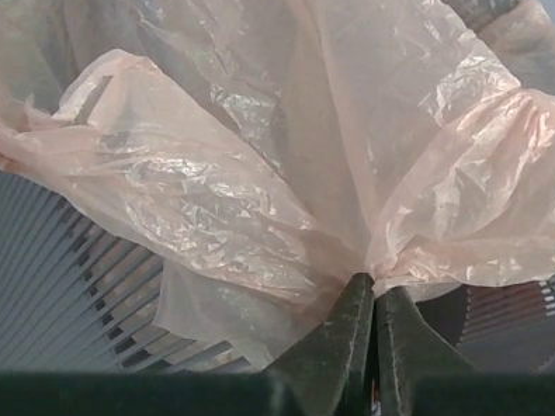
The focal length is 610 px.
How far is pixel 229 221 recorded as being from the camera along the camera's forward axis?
157 mm

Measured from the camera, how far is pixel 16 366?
13.09 inches

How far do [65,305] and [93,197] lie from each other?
14.4 centimetres

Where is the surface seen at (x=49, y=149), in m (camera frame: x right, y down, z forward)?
(-0.053, -0.014, 0.155)

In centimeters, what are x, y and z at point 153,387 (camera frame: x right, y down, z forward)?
(-0.7, 1.0, 3.6)

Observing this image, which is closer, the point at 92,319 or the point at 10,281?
the point at 92,319

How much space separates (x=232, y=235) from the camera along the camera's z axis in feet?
0.514

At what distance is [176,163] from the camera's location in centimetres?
15.6

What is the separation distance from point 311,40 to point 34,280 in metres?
0.196

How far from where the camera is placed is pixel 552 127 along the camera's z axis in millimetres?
149

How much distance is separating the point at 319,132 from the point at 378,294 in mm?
58

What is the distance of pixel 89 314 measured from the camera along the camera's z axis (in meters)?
0.267

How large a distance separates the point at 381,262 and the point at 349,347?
55mm

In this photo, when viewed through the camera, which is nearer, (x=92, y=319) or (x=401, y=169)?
(x=401, y=169)

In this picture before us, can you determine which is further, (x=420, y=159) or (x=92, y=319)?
(x=92, y=319)

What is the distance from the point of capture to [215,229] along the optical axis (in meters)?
0.156

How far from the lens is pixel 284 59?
178 millimetres

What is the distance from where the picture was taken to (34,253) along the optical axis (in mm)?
301

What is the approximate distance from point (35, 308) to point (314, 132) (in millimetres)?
194

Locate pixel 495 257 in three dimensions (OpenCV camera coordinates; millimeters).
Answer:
(56, 13, 148)

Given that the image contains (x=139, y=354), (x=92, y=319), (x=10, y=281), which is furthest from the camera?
(x=10, y=281)

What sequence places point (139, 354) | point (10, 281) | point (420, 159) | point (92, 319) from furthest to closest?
1. point (10, 281)
2. point (92, 319)
3. point (139, 354)
4. point (420, 159)
